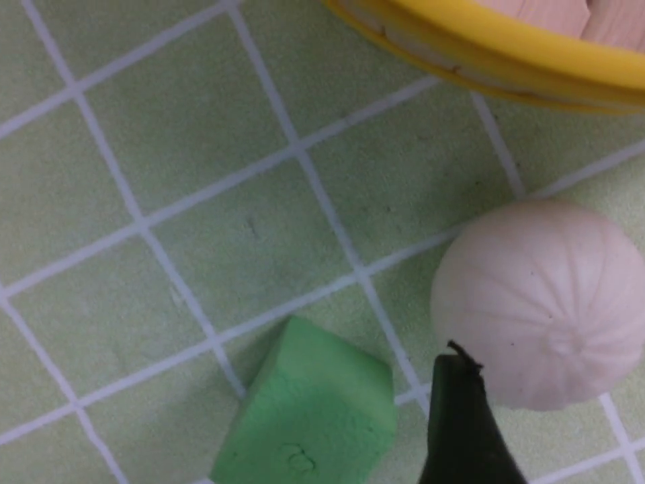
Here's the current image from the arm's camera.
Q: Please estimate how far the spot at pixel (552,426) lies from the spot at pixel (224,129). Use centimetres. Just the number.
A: 12.6
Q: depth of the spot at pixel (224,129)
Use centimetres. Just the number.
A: 16.5
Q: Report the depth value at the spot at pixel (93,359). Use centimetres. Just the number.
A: 18.3
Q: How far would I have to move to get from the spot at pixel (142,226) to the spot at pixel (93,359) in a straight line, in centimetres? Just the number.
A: 4.4
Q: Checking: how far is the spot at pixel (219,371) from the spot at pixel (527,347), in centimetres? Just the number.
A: 9.1
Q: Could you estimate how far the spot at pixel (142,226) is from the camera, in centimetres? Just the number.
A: 17.3
